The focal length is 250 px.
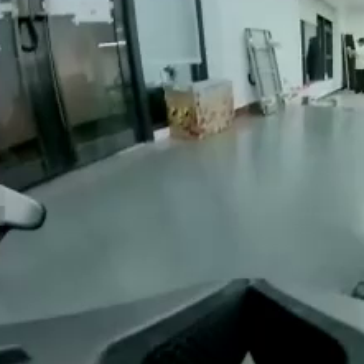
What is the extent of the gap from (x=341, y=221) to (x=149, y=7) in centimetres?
256.9

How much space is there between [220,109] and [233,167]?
1047 millimetres

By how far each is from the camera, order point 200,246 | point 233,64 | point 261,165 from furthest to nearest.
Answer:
point 233,64
point 261,165
point 200,246

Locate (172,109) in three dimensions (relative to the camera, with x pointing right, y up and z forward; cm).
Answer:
(-11.4, 71.7, 244.7)

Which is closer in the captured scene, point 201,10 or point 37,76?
point 37,76

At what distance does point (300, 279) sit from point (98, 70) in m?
2.142

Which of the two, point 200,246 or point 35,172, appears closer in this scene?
point 200,246

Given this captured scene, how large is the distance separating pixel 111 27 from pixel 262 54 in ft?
6.514

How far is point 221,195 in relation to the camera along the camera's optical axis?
4.291 feet

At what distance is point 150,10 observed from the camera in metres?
2.244

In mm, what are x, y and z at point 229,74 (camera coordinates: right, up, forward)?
(531, 1274, 2751)

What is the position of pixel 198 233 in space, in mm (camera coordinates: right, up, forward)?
(65, -215, 1047)

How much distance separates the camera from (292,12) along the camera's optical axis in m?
3.526

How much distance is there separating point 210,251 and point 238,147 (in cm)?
124.2

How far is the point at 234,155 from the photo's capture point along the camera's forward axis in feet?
6.023

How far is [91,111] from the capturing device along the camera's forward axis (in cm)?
210.8

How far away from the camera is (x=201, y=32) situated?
104.96 inches

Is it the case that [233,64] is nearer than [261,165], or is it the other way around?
[261,165]

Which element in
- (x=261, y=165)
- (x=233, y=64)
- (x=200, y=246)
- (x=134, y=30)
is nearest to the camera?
(x=200, y=246)

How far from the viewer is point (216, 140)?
2276 millimetres

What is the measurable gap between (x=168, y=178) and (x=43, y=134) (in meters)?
1.091

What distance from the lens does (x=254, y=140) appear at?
2.112 metres

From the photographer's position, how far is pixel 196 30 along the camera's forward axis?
2682 mm
